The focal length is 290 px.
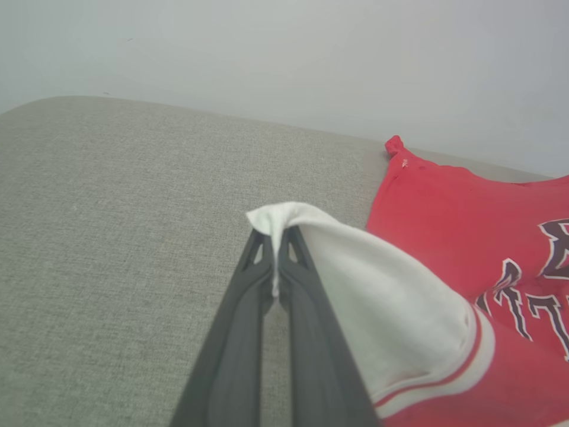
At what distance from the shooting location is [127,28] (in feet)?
1.679

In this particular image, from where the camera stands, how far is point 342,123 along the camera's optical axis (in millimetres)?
607

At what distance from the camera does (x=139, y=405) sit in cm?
14.7

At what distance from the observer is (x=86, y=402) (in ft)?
0.470

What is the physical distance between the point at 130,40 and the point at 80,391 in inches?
23.26

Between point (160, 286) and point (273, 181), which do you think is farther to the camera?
point (273, 181)

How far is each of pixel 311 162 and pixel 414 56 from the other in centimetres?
36.1

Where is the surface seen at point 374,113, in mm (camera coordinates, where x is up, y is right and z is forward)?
(208, 189, 593)

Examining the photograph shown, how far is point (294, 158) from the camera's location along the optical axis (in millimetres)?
349

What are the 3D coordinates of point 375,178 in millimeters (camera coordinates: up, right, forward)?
(42, 108, 340)

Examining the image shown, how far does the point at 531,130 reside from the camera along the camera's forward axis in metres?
0.603

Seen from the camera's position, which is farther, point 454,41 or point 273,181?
point 454,41

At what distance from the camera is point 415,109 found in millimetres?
584

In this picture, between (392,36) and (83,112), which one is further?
(392,36)

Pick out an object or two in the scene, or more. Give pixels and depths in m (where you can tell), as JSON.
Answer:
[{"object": "sleeve", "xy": [382, 303]}, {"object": "pale wall", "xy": [288, 60], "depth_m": 0.535}]

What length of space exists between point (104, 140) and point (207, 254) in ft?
0.670

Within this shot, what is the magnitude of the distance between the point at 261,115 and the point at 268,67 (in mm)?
95

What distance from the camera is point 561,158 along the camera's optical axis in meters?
0.642
